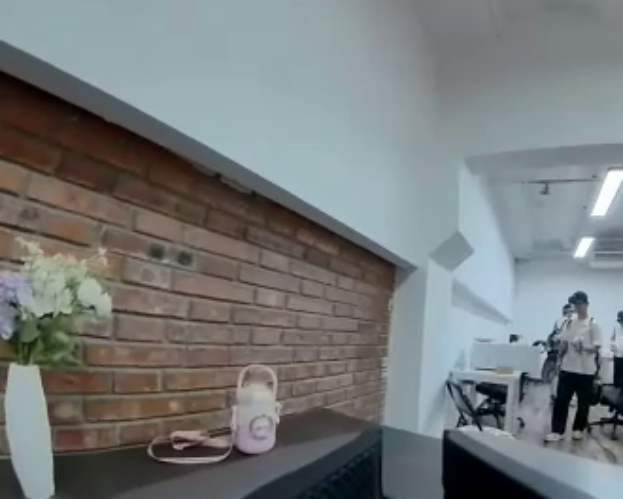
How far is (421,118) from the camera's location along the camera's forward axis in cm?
150.3

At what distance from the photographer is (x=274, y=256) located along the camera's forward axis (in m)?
0.928

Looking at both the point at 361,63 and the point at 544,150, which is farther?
the point at 544,150

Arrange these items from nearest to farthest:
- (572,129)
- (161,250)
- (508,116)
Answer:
(161,250), (572,129), (508,116)

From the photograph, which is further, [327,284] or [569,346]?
[569,346]

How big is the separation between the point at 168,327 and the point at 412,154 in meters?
1.288

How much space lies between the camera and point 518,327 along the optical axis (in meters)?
4.062

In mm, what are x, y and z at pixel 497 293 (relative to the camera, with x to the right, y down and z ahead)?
(2299, 515, 3027)

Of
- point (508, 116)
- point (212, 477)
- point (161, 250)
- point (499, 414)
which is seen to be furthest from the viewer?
point (499, 414)

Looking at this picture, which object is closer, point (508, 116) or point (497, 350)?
point (508, 116)

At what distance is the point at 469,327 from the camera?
102.47 inches

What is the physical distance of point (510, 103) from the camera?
1351 millimetres

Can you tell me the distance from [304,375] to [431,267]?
85.7 centimetres

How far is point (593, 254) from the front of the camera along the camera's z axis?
339.2 centimetres

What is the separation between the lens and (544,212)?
3.274 metres

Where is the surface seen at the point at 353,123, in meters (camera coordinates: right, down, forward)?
(0.134, -0.459, 1.023)

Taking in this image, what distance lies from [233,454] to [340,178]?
0.841 meters

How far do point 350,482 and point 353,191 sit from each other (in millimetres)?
985

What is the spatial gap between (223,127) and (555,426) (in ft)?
12.156

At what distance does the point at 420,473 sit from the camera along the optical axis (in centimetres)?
47.5

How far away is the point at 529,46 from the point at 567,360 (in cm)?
301.2

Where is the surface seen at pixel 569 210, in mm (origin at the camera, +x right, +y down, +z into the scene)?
(3551, -720, 2994)

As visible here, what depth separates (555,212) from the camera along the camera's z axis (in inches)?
124.52
